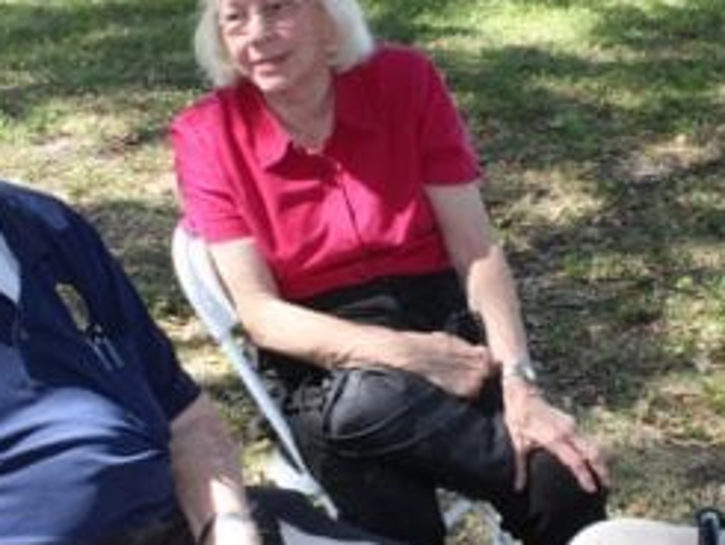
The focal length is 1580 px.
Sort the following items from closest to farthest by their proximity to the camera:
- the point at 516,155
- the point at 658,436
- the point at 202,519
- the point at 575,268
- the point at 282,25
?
the point at 202,519, the point at 282,25, the point at 658,436, the point at 575,268, the point at 516,155

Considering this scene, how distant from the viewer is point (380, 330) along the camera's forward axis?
3.45 metres

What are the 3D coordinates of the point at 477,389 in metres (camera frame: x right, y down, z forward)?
(0.25, 0.25, 3.40)

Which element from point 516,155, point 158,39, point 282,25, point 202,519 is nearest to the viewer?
point 202,519

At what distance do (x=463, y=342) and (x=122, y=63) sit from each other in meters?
5.69

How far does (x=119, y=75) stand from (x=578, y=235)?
10.7 feet

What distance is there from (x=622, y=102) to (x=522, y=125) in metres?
0.60

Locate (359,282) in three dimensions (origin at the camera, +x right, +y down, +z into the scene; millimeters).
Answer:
(-6, 25, 3608)

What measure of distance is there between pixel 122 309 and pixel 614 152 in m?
4.46

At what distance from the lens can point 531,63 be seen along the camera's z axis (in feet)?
27.9

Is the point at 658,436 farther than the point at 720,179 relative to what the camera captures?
No

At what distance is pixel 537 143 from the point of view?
23.9ft

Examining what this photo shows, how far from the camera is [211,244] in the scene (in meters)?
3.53

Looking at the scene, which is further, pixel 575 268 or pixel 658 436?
pixel 575 268

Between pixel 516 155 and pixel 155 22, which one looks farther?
pixel 155 22

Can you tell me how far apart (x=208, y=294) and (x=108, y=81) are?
17.0 feet

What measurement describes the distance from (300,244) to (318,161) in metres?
0.19

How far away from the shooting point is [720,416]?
4.86 meters

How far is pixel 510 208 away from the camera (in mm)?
6599

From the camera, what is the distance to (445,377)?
338cm

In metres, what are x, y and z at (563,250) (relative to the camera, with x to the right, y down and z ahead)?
(0.78, -0.08, 6.17)

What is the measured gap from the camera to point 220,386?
522cm

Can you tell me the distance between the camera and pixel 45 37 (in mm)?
9550
